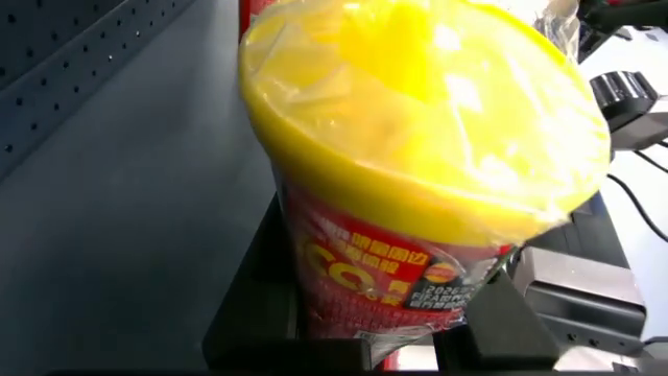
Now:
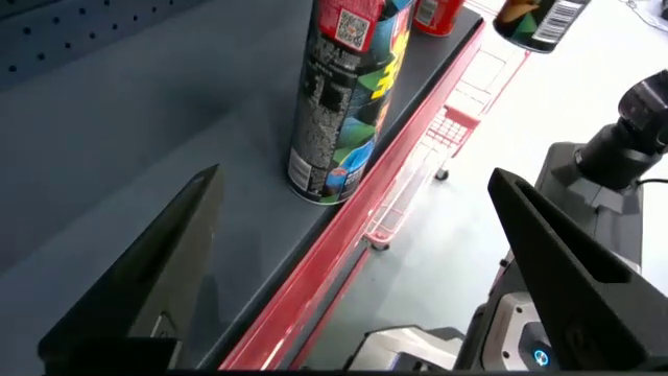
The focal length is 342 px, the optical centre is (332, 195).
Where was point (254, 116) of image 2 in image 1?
[204, 308]
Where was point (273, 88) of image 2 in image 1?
[214, 242]
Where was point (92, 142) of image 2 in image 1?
out of view
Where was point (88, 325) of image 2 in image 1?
on the gripper
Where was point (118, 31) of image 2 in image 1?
out of view
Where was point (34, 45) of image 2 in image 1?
out of view
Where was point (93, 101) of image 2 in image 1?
out of view
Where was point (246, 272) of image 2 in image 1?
out of view
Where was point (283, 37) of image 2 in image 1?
[196, 145]
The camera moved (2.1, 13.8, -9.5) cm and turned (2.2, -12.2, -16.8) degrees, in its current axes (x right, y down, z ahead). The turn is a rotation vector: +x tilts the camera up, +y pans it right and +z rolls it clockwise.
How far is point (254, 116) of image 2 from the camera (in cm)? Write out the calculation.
Match in image 1: (204, 308)
Lens distortion: small
Without the rotation = (204, 308) rotated by (-2.2, 12.2, 16.8) degrees = (253, 285)
Parallax in y = 285 - 116 = 169 px
Pixels from centre = 285 - 195 = 90 px
Depth = (focal length * move down - pixels from centre * move ahead) / parallax = (342 * 13.8 - 90 * (-9.5)) / 169 = (4719.6 - (-855)) / 169 = 5574.6 / 169 = 33.0 cm
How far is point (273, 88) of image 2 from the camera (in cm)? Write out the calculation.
Match in image 1: (214, 242)
Lens distortion: small
Without the rotation = (214, 242) rotated by (-2.2, 12.2, 16.8) degrees = (280, 228)
Parallax in y = 228 - 88 = 140 px
Pixels from centre = 228 - 195 = 33 px
Depth = (focal length * move down - pixels from centre * move ahead) / parallax = (342 * 13.8 - 33 * (-9.5)) / 140 = (4719.6 - (-313.5)) / 140 = 5033.1 / 140 = 36.0 cm
